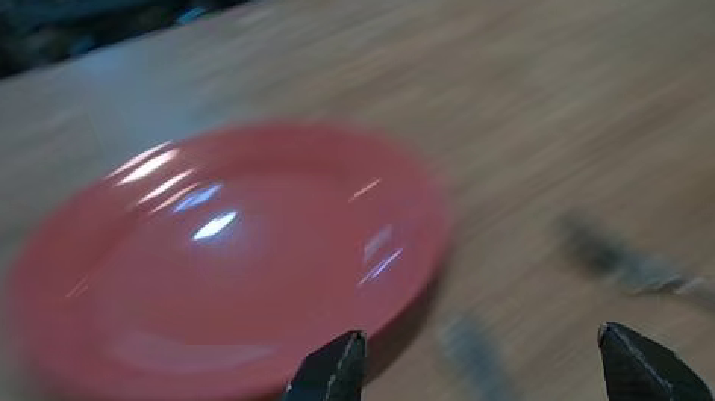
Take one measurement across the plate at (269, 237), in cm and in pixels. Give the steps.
Actual span ≈ 19.2 cm
Opposite edges: (39, 373), (412, 154)
Span in pixels = √((412 - 39)² + (373 - 154)²) = 433 px
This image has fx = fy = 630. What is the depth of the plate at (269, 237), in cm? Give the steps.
Depth = focal length × actual span / span in pixels = 630 × 19.2 / 433 = 27.9 cm
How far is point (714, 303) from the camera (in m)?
0.262
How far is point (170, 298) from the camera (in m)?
0.286
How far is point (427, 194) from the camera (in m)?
0.297
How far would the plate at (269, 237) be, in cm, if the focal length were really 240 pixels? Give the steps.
Depth = focal length × actual span / span in pixels = 240 × 19.2 / 433 = 10.6 cm
